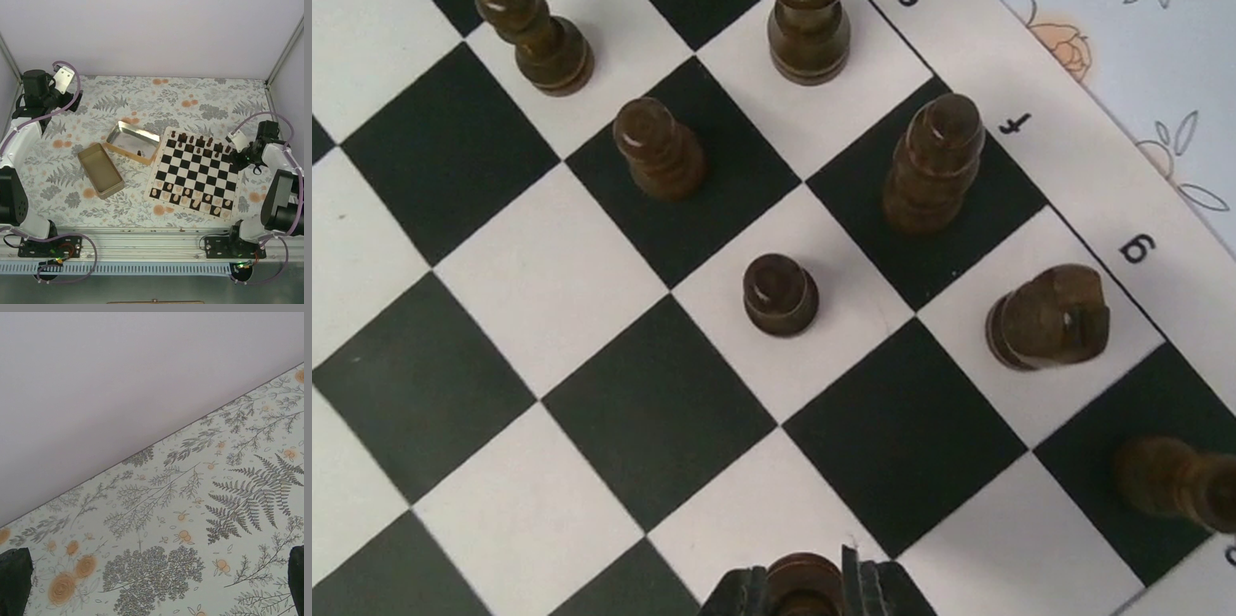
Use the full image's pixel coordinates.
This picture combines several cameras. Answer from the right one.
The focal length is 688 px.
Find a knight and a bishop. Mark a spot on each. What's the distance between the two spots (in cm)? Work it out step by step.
Knight: pixel (1046, 316), depth ≈ 11.3 cm
Bishop: pixel (933, 162), depth ≈ 11.1 cm
Offset in the image plane ≈ 3.1 cm
Depth offset = 11.3 - 11.1 = 0.2 cm
Straight-line distance = sqrt(offset in the image plane^2 + depth offset^2) = sqrt(3.1^2 + 0.2^2) = 3.1 cm
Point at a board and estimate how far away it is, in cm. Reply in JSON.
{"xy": [603, 404], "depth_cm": 14.7}
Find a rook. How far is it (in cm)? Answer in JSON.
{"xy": [1197, 484], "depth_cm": 11.3}
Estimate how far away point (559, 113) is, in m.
0.15
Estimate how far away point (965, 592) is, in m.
0.14
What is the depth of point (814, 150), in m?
0.15
